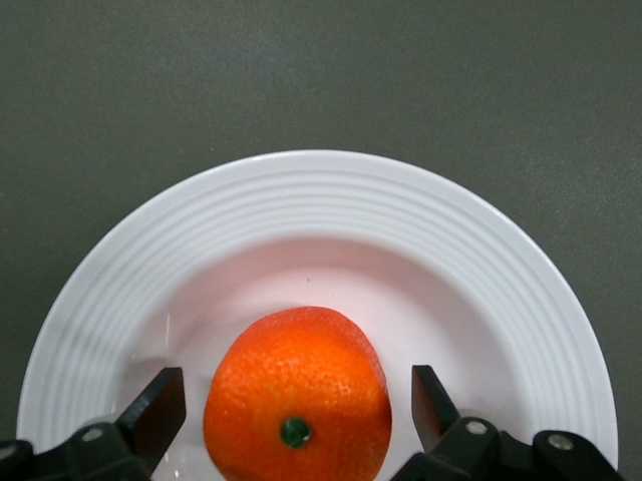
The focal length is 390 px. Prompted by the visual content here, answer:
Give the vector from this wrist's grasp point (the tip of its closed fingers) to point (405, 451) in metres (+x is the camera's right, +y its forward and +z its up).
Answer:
(0.047, 0.010, -0.031)

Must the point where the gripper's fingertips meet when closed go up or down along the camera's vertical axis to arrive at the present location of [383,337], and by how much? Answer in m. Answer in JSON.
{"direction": "up", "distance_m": 0.022}

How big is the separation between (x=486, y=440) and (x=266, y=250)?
0.10 metres

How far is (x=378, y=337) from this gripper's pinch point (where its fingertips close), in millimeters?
41

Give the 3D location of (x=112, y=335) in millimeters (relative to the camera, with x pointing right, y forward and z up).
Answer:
(-82, 150, -35)

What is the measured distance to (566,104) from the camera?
17.1 centimetres

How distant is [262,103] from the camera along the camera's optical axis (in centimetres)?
17.3

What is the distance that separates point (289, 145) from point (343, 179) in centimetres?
4.0

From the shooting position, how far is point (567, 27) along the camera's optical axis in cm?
17.1

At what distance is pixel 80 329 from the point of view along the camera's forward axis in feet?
0.48

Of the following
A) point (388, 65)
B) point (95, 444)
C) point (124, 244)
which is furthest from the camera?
point (388, 65)

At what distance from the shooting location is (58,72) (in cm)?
17.3

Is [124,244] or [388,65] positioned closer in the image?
[124,244]

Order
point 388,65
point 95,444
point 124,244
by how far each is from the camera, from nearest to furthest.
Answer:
point 95,444 < point 124,244 < point 388,65

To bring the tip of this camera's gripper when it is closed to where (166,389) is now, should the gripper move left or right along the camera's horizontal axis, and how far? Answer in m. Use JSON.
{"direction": "left", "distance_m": 0.044}

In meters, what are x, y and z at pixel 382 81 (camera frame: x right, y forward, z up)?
(0.026, 0.172, 0.072)

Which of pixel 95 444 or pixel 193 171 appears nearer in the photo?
pixel 95 444

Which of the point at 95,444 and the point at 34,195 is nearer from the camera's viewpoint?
the point at 95,444

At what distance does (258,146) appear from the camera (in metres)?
0.17

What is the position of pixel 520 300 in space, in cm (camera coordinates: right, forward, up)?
(7.5, 14.9, -2.1)

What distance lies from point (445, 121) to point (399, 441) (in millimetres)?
145

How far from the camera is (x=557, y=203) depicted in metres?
0.17

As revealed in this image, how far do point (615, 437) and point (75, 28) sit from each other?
281 millimetres

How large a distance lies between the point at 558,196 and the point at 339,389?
0.13 meters

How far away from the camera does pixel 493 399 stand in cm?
15.8

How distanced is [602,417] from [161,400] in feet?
0.53

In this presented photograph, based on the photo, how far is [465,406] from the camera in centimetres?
16.4
